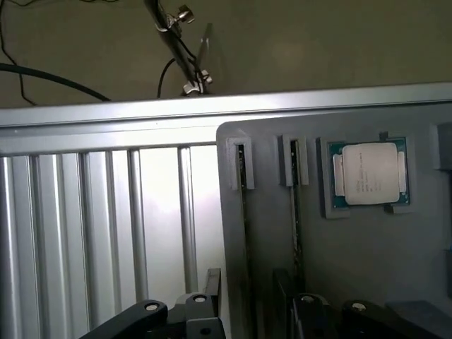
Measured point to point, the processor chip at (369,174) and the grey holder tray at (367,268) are 7.1cm apart.
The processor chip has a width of 3.9cm.
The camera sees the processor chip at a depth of 19.0cm.
